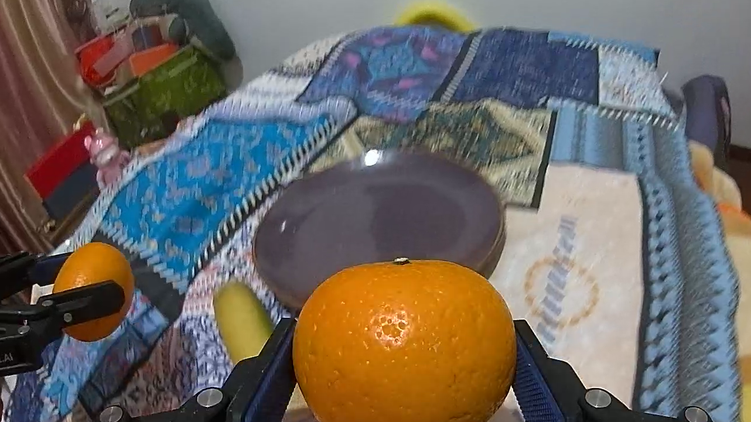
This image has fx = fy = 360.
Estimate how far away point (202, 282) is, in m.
0.27
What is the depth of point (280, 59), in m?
1.38
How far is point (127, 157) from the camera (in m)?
0.79
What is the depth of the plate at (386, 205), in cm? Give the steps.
True size ≈ 19.3 cm
Opposite edges: (254, 245), (499, 199)
Apparent size = √((499 - 254)² + (245 - 199)²) = 249 px
Depth = focal length × true size / apparent size = 360 × 19.3 / 249 = 27.9 cm
